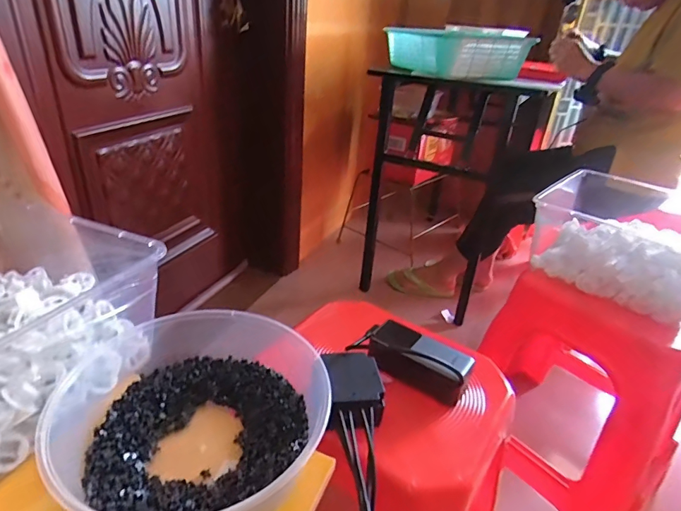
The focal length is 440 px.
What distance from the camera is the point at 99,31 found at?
0.915 m

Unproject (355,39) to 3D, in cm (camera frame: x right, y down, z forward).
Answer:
(5.5, -81.8, 166.9)

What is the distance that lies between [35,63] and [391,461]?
0.918 metres

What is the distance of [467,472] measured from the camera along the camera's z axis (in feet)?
1.581

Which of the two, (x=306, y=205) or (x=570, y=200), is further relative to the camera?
(x=306, y=205)

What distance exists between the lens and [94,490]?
0.368 meters

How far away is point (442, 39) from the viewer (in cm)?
105.8

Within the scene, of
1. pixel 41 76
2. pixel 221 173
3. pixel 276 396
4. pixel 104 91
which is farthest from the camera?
pixel 221 173

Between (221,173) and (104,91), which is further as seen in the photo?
(221,173)

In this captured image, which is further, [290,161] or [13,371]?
[290,161]

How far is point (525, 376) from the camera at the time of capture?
1270mm

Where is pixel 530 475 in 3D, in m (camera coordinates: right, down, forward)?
(0.368, 0.427, 0.862)

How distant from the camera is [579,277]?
2.605 feet

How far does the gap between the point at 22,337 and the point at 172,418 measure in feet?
0.532

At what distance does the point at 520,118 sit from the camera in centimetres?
189.2

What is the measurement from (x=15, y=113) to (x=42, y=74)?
1.277 feet

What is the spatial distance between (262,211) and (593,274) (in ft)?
3.621

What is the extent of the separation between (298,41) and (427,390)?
1138mm

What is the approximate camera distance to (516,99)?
121.7 cm

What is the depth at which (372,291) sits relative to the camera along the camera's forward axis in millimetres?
1662

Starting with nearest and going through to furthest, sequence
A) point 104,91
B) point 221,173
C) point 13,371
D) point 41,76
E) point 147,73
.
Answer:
1. point 13,371
2. point 41,76
3. point 104,91
4. point 147,73
5. point 221,173

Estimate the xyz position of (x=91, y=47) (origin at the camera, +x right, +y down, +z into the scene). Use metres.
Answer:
(-0.521, -0.434, 0.905)

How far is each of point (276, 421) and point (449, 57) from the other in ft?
3.231
